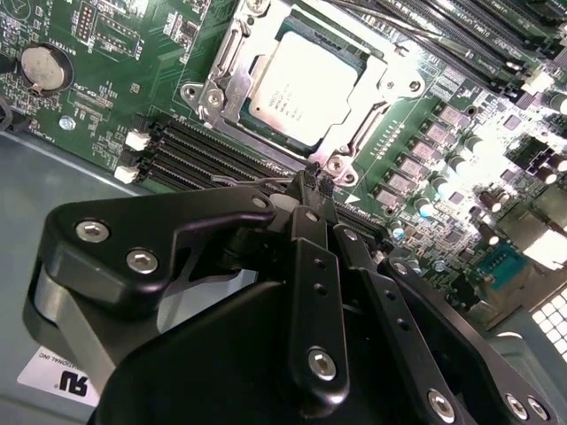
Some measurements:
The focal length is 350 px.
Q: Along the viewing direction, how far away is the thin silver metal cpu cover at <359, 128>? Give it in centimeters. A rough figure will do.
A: about 17 centimeters
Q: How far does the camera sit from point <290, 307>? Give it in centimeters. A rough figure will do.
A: about 8 centimeters
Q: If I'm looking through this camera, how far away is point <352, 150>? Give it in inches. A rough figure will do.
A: about 7 inches
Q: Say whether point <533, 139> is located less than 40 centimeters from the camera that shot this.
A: yes
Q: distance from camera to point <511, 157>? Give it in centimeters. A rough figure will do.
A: about 18 centimeters
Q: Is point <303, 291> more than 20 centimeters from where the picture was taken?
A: no
